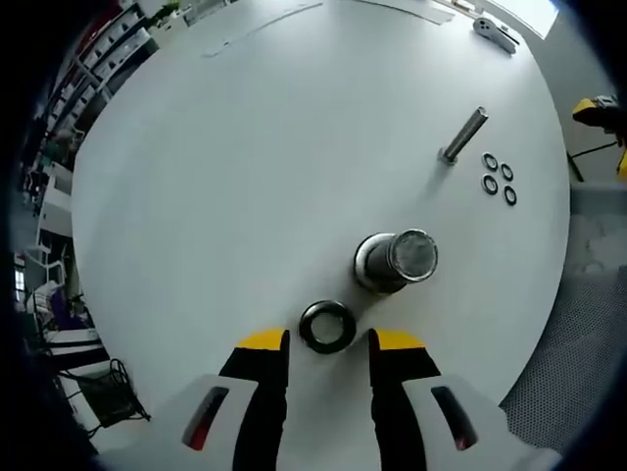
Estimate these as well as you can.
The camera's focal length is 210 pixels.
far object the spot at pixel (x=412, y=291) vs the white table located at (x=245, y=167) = white table located at (x=245, y=167)
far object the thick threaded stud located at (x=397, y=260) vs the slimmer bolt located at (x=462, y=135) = slimmer bolt
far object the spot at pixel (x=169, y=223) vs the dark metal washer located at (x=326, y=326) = spot at pixel (x=169, y=223)
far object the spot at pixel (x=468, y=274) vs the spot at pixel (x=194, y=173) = spot at pixel (x=194, y=173)
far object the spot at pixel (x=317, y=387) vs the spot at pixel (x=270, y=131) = spot at pixel (x=270, y=131)
